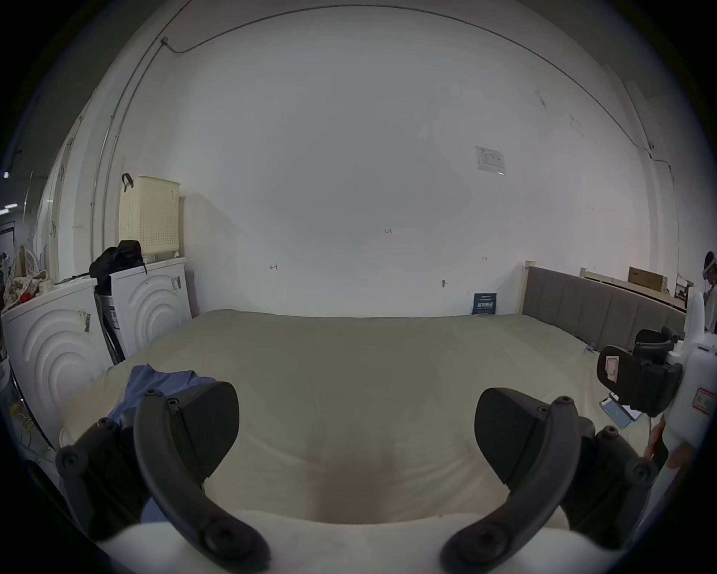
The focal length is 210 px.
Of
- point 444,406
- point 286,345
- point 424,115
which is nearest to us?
point 444,406

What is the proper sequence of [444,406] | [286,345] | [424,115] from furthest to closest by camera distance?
[424,115], [286,345], [444,406]

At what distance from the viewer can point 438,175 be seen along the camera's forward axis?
1.033m

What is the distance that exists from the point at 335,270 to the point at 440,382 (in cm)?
78.5

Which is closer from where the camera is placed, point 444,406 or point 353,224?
point 444,406

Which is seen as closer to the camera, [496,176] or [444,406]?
[444,406]

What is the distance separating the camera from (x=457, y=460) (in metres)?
0.293

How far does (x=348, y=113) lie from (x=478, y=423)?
1.379 m

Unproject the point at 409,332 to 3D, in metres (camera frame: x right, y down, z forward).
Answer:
(0.229, 0.202, 0.923)

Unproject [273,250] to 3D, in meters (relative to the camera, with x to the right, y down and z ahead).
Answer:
(-0.482, -0.212, 1.117)

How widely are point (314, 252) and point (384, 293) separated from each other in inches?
17.40

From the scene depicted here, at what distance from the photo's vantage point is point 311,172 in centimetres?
102.8

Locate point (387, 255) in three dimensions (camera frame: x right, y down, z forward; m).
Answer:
(0.155, -0.175, 1.126)

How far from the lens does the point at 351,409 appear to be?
1.515 feet

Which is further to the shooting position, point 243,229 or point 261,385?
point 243,229

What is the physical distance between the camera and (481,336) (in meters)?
0.836

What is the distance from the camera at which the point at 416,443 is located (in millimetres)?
352

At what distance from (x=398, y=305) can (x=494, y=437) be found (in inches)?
44.63

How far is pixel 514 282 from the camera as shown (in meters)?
1.156

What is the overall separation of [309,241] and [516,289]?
1344 mm

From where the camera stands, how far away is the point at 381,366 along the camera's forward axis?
0.661 metres

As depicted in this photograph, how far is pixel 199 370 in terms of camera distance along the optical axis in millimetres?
537

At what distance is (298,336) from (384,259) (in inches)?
23.53
